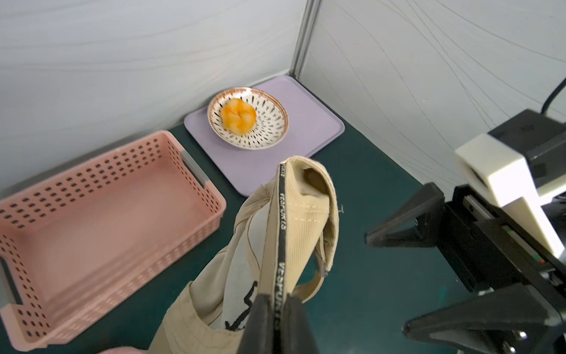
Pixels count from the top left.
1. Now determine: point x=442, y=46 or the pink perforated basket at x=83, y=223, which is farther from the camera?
point x=442, y=46
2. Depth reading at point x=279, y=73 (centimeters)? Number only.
81.9
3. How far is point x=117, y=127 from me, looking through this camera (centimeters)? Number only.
51.6
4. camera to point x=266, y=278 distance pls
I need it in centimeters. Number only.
9.9
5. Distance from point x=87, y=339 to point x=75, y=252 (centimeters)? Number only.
12.9
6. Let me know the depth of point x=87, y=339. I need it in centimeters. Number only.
36.0
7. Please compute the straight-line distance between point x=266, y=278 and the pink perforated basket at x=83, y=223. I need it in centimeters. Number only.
48.4
